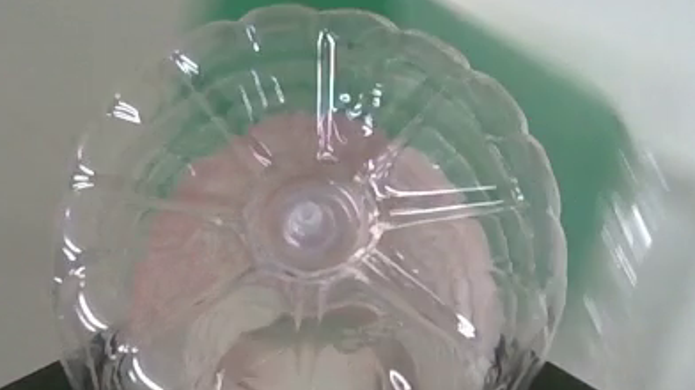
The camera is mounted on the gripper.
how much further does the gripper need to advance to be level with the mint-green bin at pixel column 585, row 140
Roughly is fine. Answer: 0.25 meters
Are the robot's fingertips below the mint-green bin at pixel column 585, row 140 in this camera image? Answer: yes
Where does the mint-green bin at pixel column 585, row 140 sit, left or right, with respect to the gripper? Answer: right
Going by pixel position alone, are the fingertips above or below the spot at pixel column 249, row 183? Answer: below
